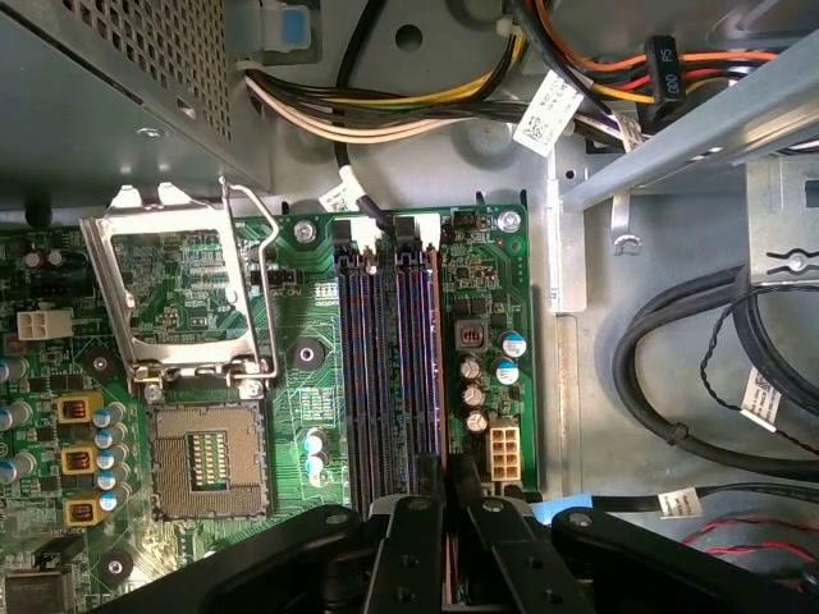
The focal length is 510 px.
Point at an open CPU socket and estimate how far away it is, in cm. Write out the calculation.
Location: (206, 467)
Endpoints: (152, 463), (266, 459)
Size in pixels = sqrt((266 - 152)**2 + (463 - 459)**2) = 114 px
Physical size ~ 4.1 cm
Distance = focal length * physical size / size in pixels = 510 * 4.1 / 114 = 18.3 cm
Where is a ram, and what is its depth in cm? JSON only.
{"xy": [438, 385], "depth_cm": 17.1}
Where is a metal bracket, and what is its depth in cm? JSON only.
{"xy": [691, 142], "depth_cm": 9.7}
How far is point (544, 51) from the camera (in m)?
0.134
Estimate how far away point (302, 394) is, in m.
0.181
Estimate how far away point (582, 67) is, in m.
0.146
